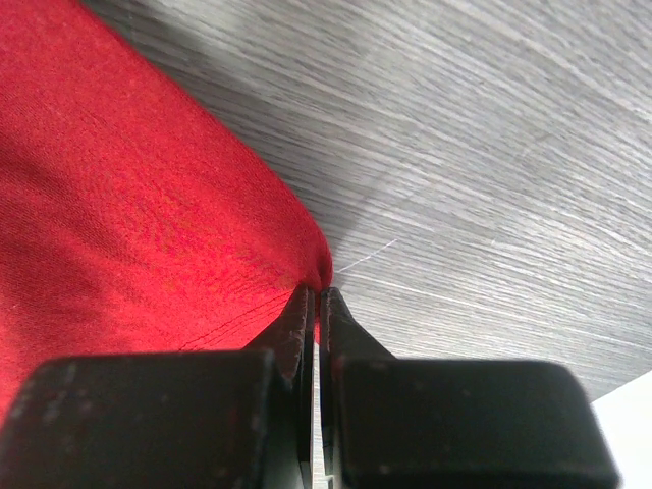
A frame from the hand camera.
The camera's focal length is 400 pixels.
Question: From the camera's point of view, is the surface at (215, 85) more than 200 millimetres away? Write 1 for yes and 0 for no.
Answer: 0

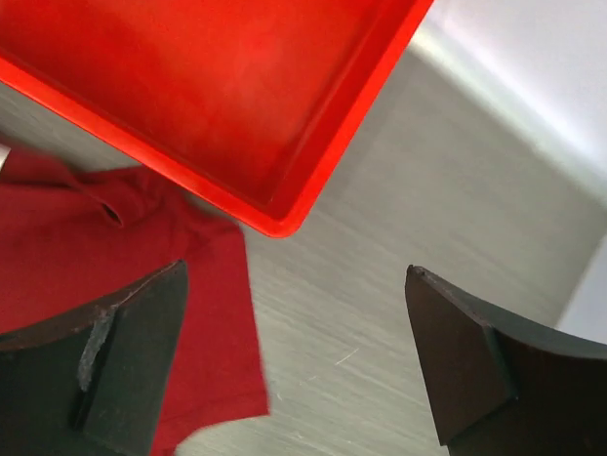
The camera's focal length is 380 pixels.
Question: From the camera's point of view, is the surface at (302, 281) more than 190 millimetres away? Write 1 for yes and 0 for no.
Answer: 1

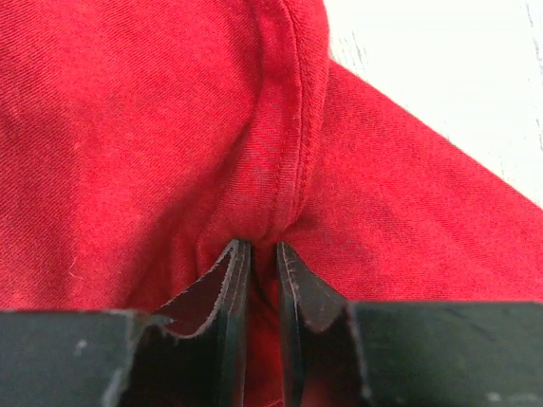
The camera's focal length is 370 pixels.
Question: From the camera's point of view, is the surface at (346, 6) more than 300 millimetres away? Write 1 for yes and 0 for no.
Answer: 0

